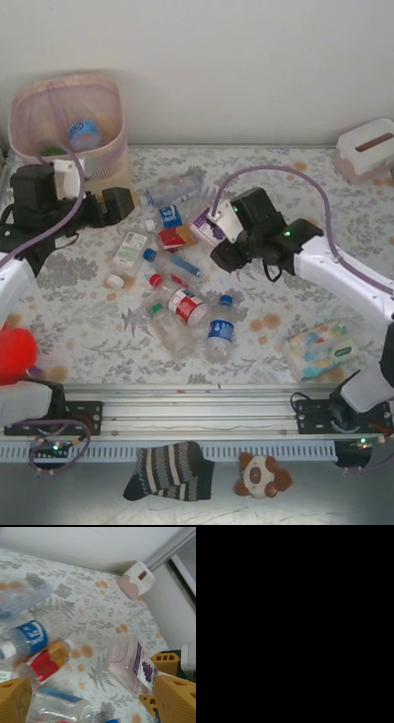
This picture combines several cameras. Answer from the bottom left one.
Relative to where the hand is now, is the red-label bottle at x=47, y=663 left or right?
left
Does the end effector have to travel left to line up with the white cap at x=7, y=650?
yes
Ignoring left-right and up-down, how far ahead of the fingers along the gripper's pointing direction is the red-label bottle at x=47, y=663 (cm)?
18.2 centimeters
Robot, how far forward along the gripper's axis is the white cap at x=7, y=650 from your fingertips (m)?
0.177 meters
